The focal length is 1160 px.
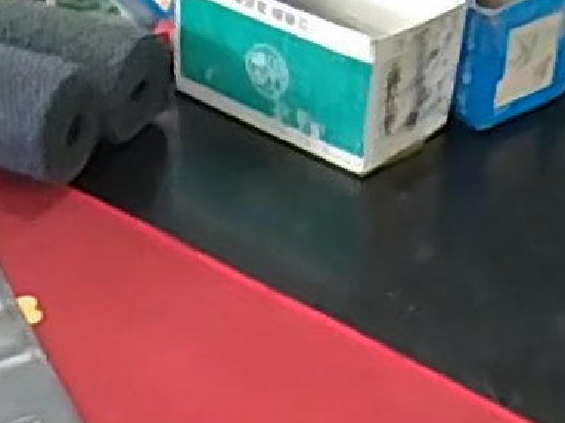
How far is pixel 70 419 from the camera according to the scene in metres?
0.902

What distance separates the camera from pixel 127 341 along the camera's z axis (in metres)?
0.975

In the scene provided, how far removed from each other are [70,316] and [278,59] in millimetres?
361

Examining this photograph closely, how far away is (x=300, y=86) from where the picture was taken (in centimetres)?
119.7

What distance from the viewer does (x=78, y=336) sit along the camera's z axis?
976 millimetres

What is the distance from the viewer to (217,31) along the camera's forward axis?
1230 mm

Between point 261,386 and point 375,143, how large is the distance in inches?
13.96

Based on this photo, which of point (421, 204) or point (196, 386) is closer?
point (196, 386)

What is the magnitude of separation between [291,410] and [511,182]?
47.5 cm

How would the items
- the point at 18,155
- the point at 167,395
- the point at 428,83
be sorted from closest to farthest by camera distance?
the point at 167,395 → the point at 18,155 → the point at 428,83

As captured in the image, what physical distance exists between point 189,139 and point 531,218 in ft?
1.297

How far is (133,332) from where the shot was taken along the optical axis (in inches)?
38.77

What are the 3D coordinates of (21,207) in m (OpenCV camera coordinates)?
(-0.249, -0.004, 1.116)

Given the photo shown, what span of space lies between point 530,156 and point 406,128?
17.1cm

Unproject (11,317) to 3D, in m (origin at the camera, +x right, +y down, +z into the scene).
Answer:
(-0.227, 0.089, 0.985)

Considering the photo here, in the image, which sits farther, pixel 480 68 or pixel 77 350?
pixel 480 68

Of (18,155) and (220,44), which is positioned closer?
(18,155)

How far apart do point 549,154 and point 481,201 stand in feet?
0.449

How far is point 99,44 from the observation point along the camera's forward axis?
1176mm

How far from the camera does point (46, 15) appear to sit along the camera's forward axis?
1.224 m

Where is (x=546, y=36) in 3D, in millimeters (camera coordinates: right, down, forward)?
(298, -198, 1301)

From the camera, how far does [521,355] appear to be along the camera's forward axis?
3.192ft

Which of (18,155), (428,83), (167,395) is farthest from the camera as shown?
(428,83)
